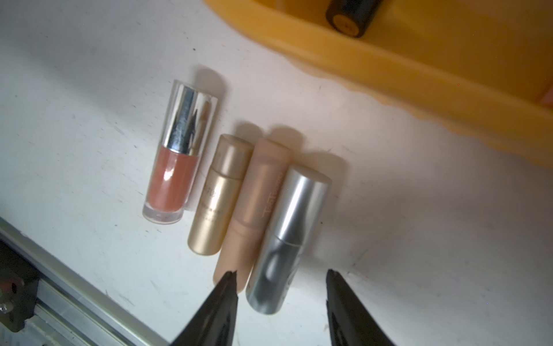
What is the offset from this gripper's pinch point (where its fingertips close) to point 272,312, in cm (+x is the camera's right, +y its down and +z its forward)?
(-0.3, 2.0, 0.9)

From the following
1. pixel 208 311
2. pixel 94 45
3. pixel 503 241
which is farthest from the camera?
pixel 94 45

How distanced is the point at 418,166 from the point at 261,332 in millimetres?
137

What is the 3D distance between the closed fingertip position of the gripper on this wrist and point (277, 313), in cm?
4.7

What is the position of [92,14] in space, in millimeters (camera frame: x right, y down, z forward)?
(-117, -92, 122)

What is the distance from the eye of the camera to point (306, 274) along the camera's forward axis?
0.117 m

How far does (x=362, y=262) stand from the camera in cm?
10.8

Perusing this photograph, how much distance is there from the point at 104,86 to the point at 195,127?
0.083 m

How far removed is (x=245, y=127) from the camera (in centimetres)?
11.1

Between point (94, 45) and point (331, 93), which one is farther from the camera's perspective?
point (94, 45)

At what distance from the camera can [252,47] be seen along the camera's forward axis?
10.3cm

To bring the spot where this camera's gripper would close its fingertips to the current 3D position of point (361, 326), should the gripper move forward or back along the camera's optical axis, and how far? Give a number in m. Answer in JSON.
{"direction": "back", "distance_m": 0.033}

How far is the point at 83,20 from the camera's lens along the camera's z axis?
12.4 centimetres

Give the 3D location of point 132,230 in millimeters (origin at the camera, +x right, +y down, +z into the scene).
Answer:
(-108, 41, 144)

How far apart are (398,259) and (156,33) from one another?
18.2cm

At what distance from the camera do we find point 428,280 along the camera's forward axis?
0.336 feet

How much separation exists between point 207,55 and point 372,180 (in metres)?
0.111

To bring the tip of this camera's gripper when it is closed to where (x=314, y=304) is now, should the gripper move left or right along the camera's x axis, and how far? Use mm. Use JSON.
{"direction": "right", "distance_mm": 22}

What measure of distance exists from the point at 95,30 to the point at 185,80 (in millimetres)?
71

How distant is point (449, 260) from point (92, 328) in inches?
10.81

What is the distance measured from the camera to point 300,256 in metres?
0.099

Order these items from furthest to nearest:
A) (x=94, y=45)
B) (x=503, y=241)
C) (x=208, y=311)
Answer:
(x=94, y=45), (x=503, y=241), (x=208, y=311)

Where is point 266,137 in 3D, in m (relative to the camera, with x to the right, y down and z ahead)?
(-0.006, -0.018, 0.109)

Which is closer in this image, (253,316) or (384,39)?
(384,39)

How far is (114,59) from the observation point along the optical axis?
0.406 ft

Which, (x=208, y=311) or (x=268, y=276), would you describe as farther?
(x=268, y=276)

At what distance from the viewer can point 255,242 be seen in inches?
4.07
